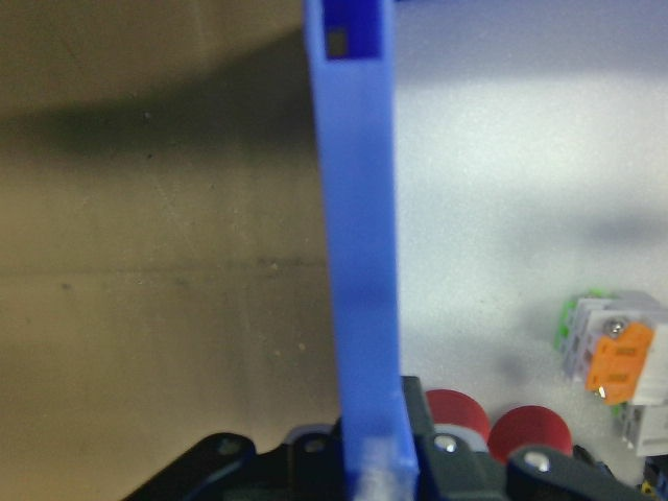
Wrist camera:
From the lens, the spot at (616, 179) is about 22.1 cm away.
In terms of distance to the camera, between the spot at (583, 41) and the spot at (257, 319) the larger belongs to the spot at (257, 319).
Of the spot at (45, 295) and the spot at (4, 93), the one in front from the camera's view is the spot at (4, 93).
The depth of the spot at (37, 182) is 22.6 cm.
